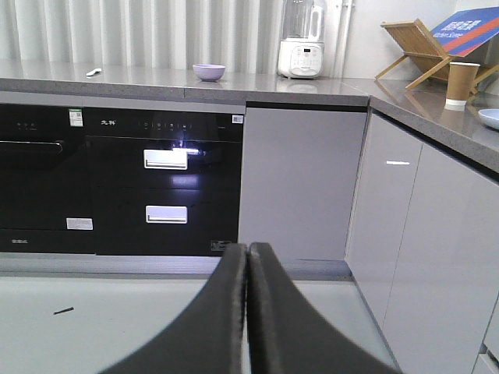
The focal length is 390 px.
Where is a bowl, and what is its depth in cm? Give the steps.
Pixel: (207, 72)
Edges: (194, 72), (223, 72)
Apparent size = 223 - 194 = 29 px
True size ≈ 11.6 cm
Depth = focal length * true size / apparent size = 390 * 11.6 / 29 = 156.0 cm
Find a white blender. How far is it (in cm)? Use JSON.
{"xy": [302, 37], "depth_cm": 187.0}
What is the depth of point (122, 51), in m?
2.002
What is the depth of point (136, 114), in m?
1.441
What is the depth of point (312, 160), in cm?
153.8
